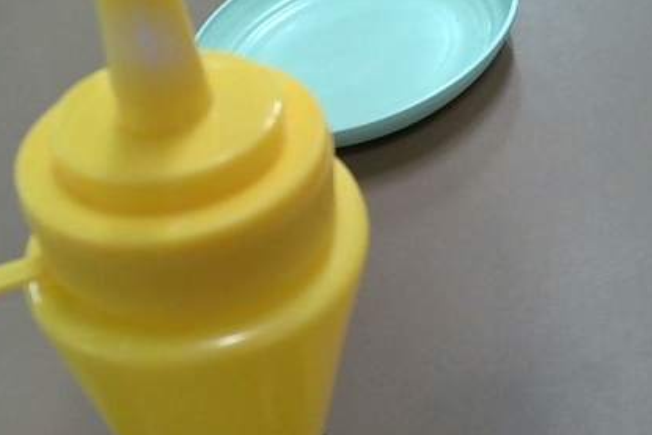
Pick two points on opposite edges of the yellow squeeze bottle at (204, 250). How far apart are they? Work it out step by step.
True size ≈ 3.9 cm
Opposite edges: (26, 213), (356, 283)
Size in pixels = √((356 − 26)² + (283 − 213)²) = 337 px
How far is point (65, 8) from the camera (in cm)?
55.5
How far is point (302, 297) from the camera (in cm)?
7.0
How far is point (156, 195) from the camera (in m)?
0.061
